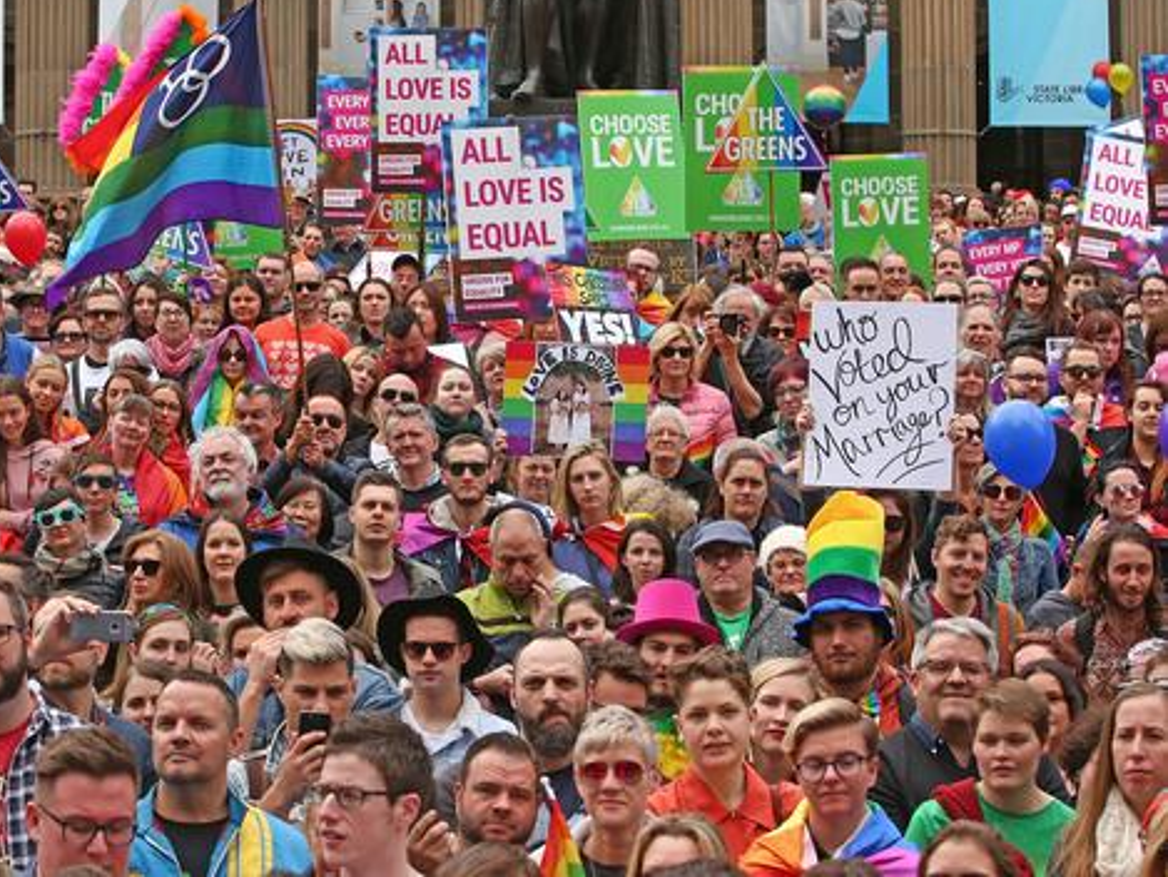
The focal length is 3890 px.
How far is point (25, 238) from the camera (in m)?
25.391
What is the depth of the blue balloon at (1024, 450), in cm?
1489.8
